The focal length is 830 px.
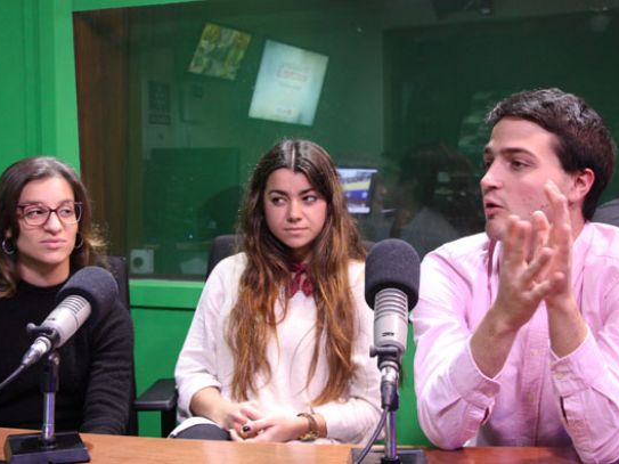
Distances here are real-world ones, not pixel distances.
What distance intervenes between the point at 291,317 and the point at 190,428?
47 centimetres

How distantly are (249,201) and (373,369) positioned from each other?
64 centimetres

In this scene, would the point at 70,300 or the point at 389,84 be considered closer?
the point at 70,300

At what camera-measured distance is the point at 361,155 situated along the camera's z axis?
321cm

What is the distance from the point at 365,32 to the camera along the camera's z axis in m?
3.20

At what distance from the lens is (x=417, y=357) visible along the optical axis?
5.73 feet

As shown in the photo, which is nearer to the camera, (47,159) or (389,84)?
(47,159)

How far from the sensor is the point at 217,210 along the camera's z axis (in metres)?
3.39

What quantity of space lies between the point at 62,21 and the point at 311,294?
5.32 ft

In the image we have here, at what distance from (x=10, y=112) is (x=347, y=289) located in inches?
65.7

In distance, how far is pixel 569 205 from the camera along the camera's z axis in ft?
5.87

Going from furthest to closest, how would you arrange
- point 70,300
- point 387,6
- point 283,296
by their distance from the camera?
point 387,6
point 283,296
point 70,300

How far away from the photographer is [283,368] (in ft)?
7.70

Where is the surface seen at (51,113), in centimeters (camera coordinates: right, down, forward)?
(-100, -46, 319)

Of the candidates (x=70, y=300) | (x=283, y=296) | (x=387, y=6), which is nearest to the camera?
(x=70, y=300)

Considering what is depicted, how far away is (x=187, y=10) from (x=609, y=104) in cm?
166

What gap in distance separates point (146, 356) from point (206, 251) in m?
0.49

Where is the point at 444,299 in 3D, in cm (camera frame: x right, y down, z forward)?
(29, 14, 179)

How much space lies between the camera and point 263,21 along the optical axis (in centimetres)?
329

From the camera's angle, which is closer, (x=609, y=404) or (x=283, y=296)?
(x=609, y=404)

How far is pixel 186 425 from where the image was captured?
2126 mm

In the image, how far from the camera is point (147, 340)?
10.5 feet

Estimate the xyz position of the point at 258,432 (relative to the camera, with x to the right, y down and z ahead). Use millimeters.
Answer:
(-130, 510, 2106)
